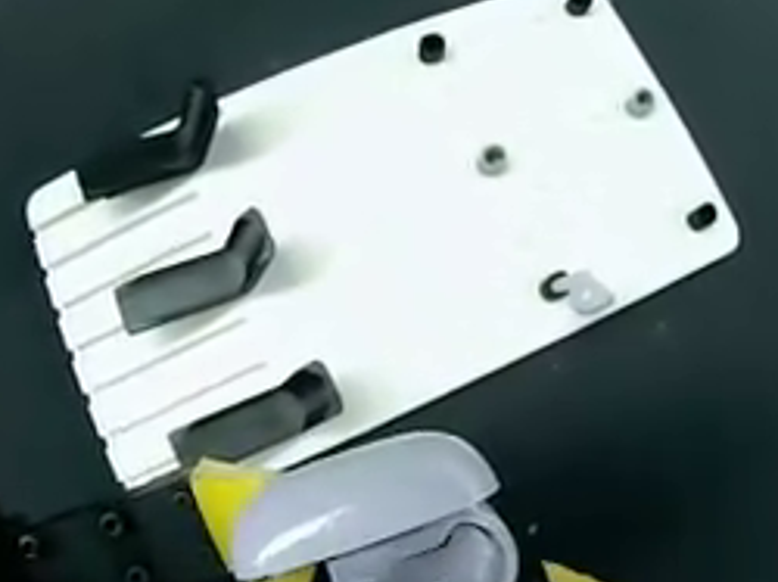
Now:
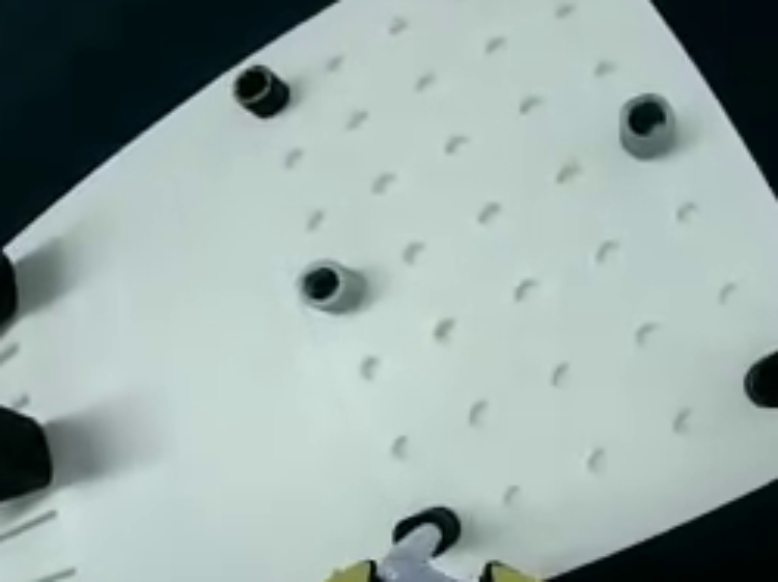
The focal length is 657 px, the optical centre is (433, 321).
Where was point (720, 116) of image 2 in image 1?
[668, 103]
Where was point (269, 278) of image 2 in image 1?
[449, 154]
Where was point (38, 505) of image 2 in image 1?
[223, 317]
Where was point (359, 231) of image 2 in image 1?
[499, 134]
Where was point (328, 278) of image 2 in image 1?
[497, 153]
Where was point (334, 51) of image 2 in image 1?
[471, 34]
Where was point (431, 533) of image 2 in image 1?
[571, 276]
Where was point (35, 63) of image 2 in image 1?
out of view
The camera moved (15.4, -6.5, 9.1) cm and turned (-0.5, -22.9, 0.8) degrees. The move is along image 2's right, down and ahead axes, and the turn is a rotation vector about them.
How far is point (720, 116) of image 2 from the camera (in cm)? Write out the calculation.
In image 1: (668, 103)
Lens distortion: too large to triangulate
Estimated depth ≈ 13.5 cm
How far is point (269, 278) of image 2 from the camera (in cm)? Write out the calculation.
In image 1: (449, 154)
Lens distortion: small
With the camera's turn undone = (449, 154) rotated by (0.5, 22.9, -0.8) degrees = (727, 129)
Shift in x = 727 - 269 = 458 px
Pixels from centre = 727 - 433 = 294 px
Depth = (focal length * move right - pixels from centre * move ahead) / shift = (657 * 15.4 - 294 * 9.1) / 458 = (10117.8 - 2675.4) / 458 = 7442.4 / 458 = 16.2 cm
